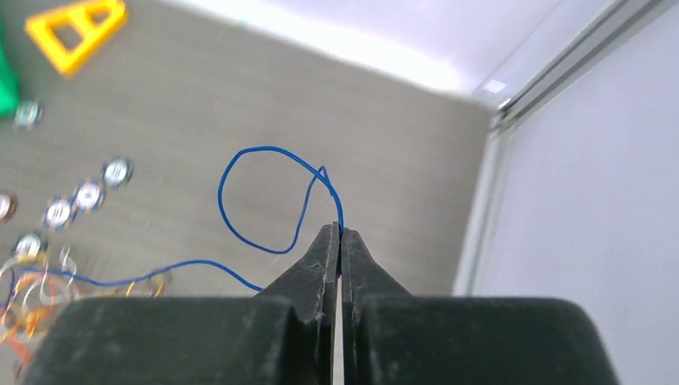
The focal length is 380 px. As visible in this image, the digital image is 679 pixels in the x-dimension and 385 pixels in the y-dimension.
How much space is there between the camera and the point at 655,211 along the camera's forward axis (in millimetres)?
287

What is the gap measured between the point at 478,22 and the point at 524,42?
67 mm

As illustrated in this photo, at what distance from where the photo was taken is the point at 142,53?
55.8 cm

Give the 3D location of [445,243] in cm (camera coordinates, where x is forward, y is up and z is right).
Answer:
(51.8, -7.1, 14.8)

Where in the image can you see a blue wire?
[265, 202]

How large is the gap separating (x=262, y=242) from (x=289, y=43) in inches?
12.17

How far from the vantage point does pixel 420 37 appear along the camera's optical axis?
1.756ft

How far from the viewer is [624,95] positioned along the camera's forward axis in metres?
0.37

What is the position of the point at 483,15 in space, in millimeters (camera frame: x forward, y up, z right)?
(464, 223, 181)

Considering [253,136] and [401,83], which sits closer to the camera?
[253,136]

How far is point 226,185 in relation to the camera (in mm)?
516

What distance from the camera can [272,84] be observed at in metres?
0.56

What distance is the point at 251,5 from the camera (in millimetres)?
578

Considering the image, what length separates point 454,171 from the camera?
1.792ft

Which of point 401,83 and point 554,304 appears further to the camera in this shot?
point 401,83

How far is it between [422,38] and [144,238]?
470 millimetres

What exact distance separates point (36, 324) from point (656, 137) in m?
0.69
